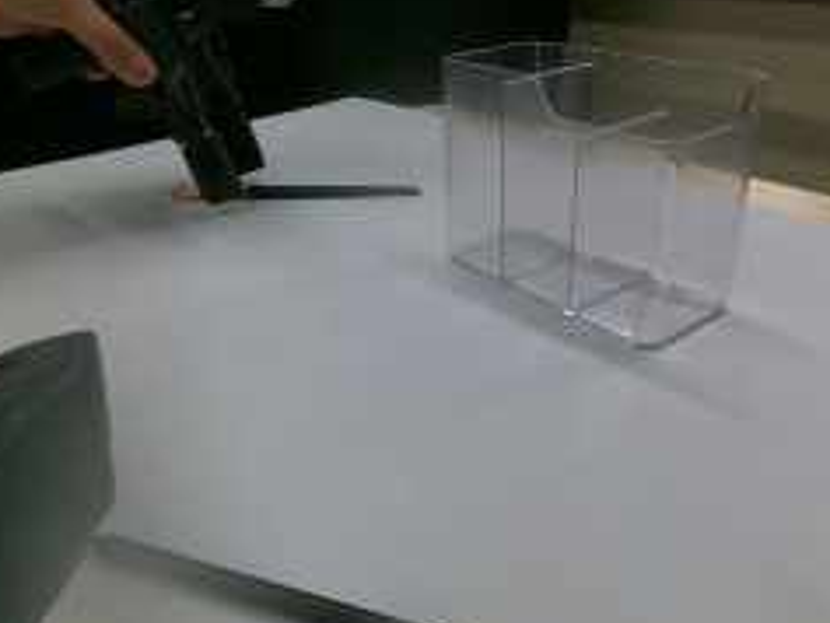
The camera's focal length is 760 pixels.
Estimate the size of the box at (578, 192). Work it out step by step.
Actual size ≈ 12.8 cm
Endpoints: (451, 174), (739, 215)
Apparent size = √((739 - 451)² + (215 - 174)²) = 291 px
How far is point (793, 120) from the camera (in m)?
1.431
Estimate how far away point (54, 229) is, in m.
0.452
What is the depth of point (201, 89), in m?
0.475
